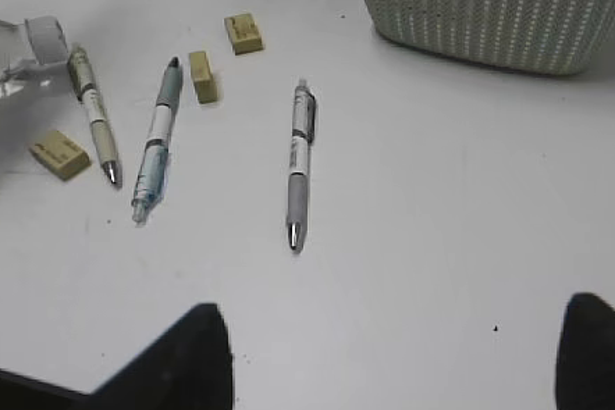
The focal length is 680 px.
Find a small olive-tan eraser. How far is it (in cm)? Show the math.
Location: (63, 157)
Opposite edges: (40, 139), (79, 170)
Apparent span = √((79 − 40)² + (170 − 139)²) = 50 px
Real span ≈ 3.3 cm
Depth = focal length × real span / apparent span = 680 × 3.3 / 50 = 44.9 cm
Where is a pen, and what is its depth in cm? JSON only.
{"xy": [153, 168], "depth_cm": 43.5}
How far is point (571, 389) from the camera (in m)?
0.114
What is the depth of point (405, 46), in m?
0.521
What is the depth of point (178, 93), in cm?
48.2
